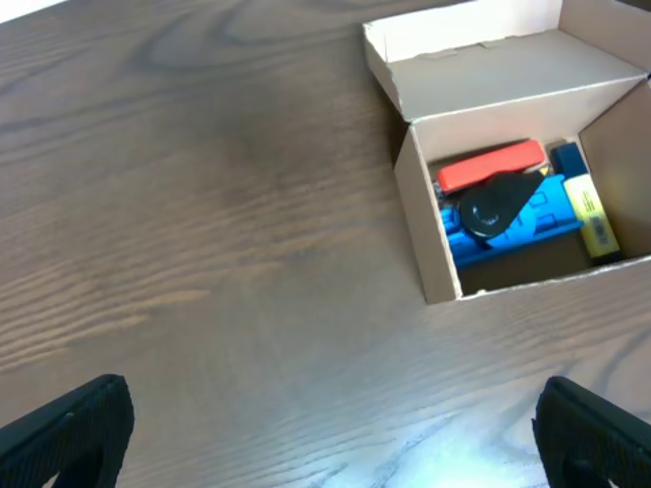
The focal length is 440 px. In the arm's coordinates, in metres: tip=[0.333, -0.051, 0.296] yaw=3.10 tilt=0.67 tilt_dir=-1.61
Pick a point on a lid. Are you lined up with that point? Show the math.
Lid: pixel (464, 56)
Where the gripper would land if it went straight down: (328, 355)
Offset right in the picture ≈ 0.127 m
Offset up in the picture ≈ 0.276 m
Picture right, in the arm's axes = (cos(yaw), sin(yaw)) = (cos(3.10), sin(3.10)) = (-0.999, 0.042)
Picture up, in the arm's axes = (-sin(yaw), cos(yaw)) = (-0.042, -0.999)
Move = offset right · picture right + offset up · picture up = 0.127 · (-0.999, 0.042) + 0.276 · (-0.042, -0.999) = (-0.138, -0.270) m
Goal = tip + move = (0.333, -0.051) + (-0.138, -0.270) = (0.195, -0.321) m
Distance to move = √((-0.138)² + (-0.270)²) = 0.303 m
Lined up (within 0.02 m)? 0.303 ≥ 0.02, so no
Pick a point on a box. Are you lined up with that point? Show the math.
Box: pixel (499, 72)
Where the gripper would land if it went straight down: (328, 355)
Offset right in the picture ≈ 0.144 m
Offset up in the picture ≈ 0.237 m
Picture right, in the arm's axes = (cos(yaw), sin(yaw)) = (cos(3.10), sin(3.10)) = (-0.999, 0.042)
Picture up, in the arm's axes = (-sin(yaw), cos(yaw)) = (-0.042, -0.999)
Move = offset right · picture right + offset up · picture up = 0.144 · (-0.999, 0.042) + 0.237 · (-0.042, -0.999) = (-0.154, -0.231) m
Goal = tip + move = (0.333, -0.051) + (-0.154, -0.231) = (0.179, -0.282) m
Distance to move = √((-0.154)² + (-0.231)²) = 0.278 m
Lined up (within 0.02 m)? 0.278 ≥ 0.02, so no
